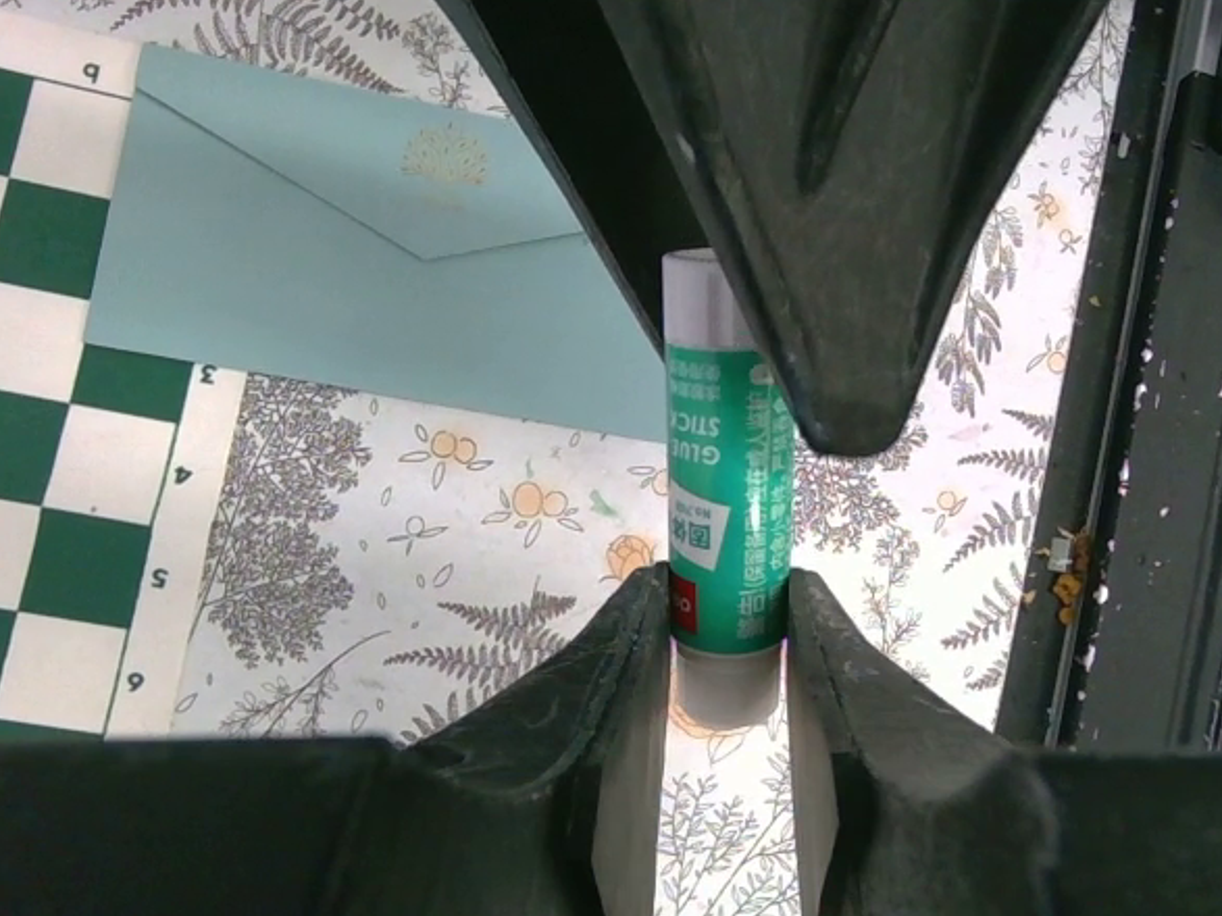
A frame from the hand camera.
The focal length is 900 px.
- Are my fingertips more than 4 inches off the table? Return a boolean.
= true
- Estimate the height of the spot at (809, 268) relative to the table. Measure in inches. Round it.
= 10
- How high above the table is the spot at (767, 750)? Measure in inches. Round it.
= 0
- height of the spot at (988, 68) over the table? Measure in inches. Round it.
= 10
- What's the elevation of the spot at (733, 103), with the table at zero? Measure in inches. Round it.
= 10
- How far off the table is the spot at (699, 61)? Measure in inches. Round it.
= 10
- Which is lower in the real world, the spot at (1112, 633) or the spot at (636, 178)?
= spot at (1112, 633)
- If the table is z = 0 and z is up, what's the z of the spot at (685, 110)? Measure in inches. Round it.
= 10
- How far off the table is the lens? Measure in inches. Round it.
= 13
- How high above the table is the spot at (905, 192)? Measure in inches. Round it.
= 10
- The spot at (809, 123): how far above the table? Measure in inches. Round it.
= 10
